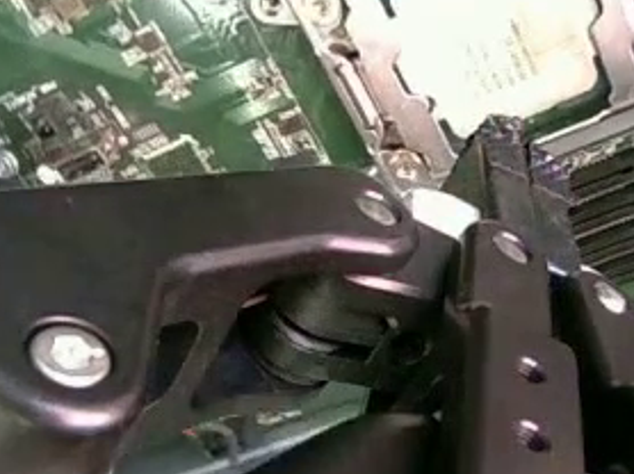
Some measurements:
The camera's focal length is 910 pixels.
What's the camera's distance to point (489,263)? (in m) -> 0.111m
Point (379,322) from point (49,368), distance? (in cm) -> 4.8cm
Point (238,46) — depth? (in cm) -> 23.0cm
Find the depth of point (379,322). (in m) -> 0.111m
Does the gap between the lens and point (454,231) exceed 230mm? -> no
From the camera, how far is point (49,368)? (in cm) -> 7.2cm
